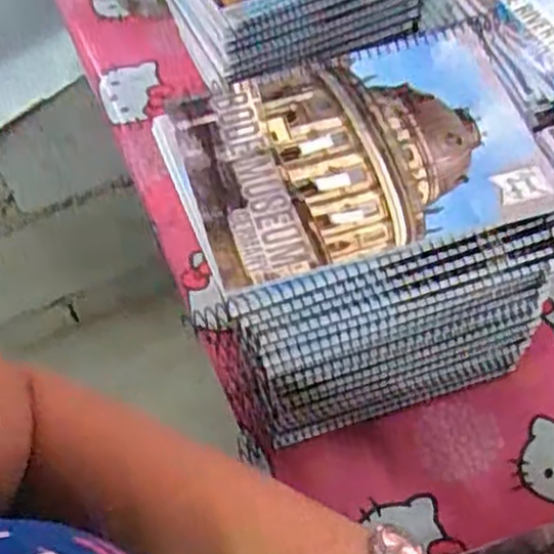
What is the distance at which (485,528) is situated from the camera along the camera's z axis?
521mm

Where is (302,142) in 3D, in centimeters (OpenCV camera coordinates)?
(1.6, -7.7, 45.8)

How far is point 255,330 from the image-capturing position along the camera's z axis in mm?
423

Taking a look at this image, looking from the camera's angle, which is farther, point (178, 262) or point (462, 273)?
point (178, 262)

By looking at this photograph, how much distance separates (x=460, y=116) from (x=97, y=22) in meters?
0.525

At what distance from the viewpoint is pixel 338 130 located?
1.521 ft

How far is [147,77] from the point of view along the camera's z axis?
780 millimetres

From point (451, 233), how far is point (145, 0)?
1.742ft

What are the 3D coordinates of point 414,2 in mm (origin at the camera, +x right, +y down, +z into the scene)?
(128, -251, 738)

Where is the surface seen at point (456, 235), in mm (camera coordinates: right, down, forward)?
(100, -22, 423)

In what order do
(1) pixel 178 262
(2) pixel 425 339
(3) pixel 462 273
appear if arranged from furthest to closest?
(1) pixel 178 262 > (2) pixel 425 339 > (3) pixel 462 273

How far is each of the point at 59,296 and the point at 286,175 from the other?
965 mm

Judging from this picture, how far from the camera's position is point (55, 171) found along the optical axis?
1172 millimetres

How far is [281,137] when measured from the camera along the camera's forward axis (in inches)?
18.16

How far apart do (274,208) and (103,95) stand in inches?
16.55

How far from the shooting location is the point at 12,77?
103.4 cm

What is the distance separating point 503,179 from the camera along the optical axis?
0.435 metres

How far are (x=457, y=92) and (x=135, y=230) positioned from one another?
2.884 ft

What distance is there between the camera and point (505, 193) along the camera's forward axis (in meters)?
0.429

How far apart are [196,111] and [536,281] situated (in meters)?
0.238

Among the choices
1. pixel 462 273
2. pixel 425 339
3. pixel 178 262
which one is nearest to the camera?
pixel 462 273
